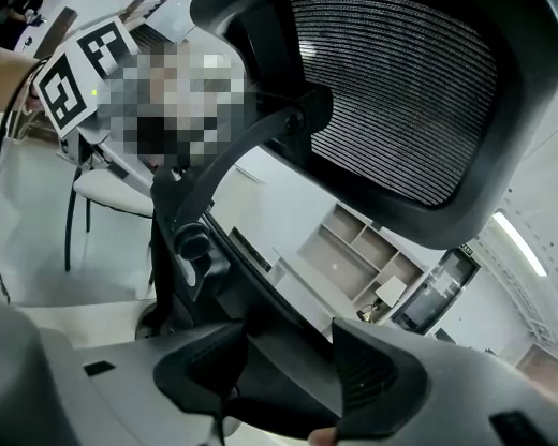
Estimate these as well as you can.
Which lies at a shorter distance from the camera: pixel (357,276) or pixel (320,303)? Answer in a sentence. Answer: In this photo, of pixel (357,276) and pixel (320,303), the one closer to the camera is pixel (320,303).
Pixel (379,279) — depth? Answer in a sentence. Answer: From the viewpoint of this photo, pixel (379,279) is 41.7 inches away.
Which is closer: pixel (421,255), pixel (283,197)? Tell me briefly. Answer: Depth-wise, of pixel (421,255) and pixel (283,197), the nearer is pixel (421,255).
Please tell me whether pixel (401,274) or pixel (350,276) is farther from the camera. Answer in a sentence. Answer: Of pixel (401,274) and pixel (350,276), the more remote from the camera is pixel (350,276).
